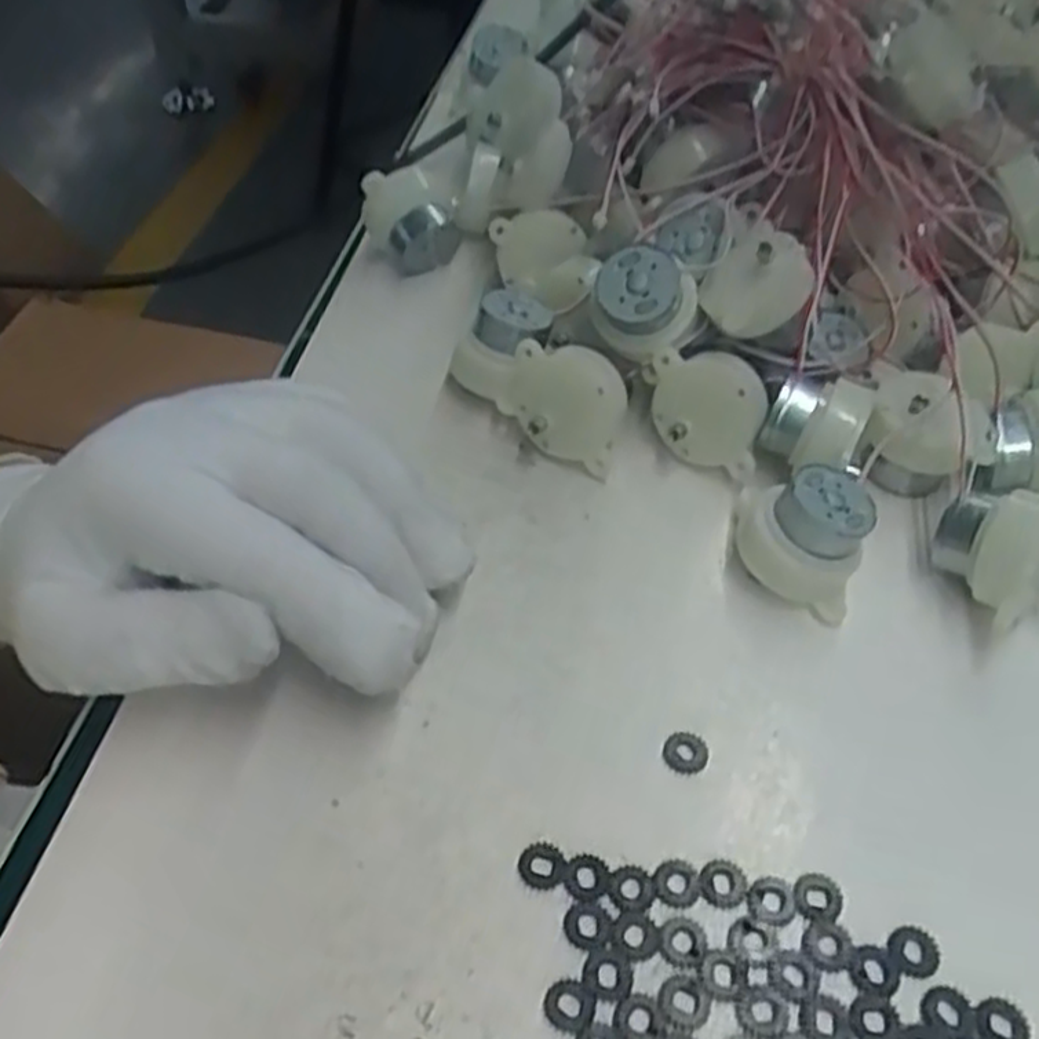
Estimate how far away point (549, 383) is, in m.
0.295
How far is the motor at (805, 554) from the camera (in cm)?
27.2
